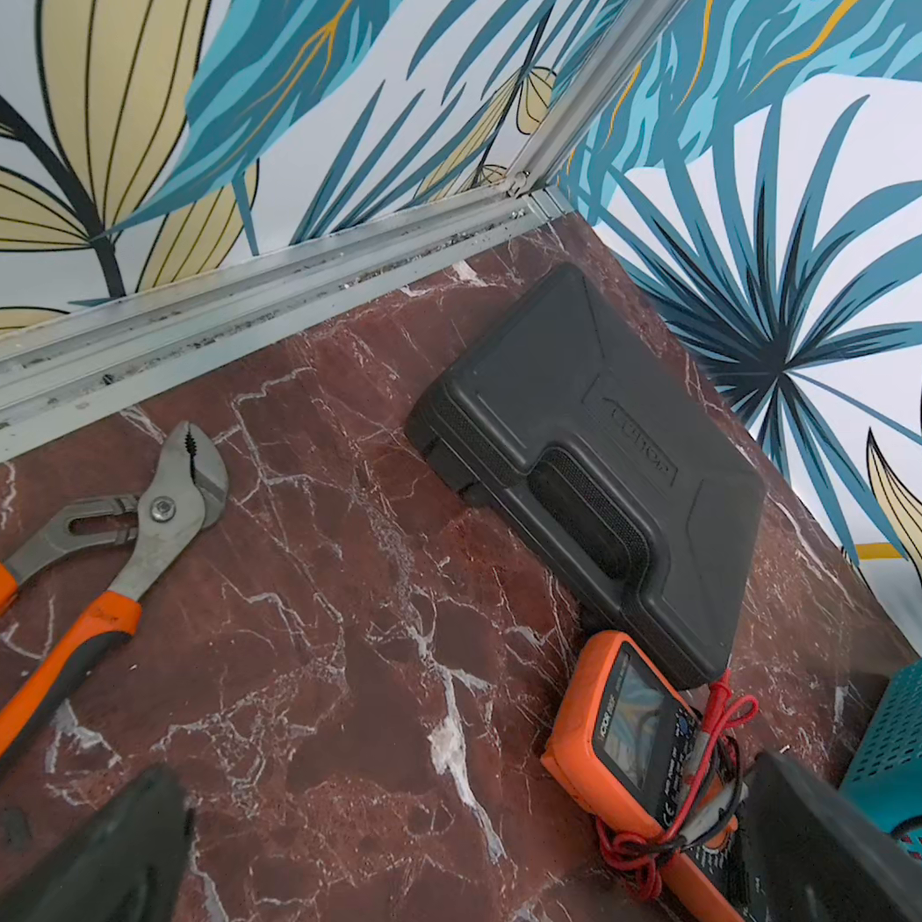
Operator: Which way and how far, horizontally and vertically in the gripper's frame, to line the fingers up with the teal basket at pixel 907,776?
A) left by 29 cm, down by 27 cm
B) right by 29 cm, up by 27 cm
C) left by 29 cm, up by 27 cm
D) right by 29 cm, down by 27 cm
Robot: D) right by 29 cm, down by 27 cm
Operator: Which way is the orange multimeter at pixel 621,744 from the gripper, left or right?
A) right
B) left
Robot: A) right
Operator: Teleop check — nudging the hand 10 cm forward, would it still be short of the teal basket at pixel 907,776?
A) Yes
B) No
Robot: A) Yes
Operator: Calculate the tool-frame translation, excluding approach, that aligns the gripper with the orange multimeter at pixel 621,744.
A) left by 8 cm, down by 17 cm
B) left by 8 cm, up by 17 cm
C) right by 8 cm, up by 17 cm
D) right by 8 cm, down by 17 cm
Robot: D) right by 8 cm, down by 17 cm
